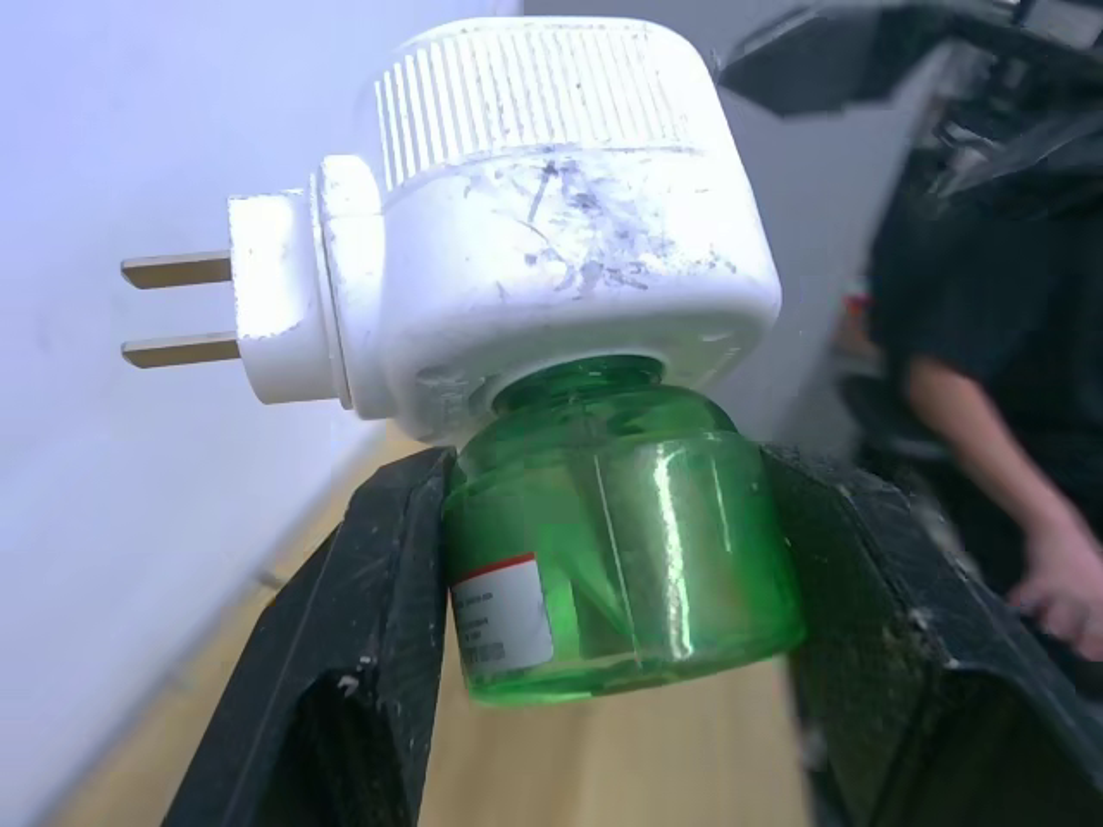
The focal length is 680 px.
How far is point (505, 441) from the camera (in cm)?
8.2
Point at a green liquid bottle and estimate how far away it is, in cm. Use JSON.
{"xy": [612, 559], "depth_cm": 7.4}
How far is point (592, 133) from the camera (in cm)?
8.3
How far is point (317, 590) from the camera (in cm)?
6.7
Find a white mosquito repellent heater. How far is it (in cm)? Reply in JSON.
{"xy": [552, 224], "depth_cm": 7.8}
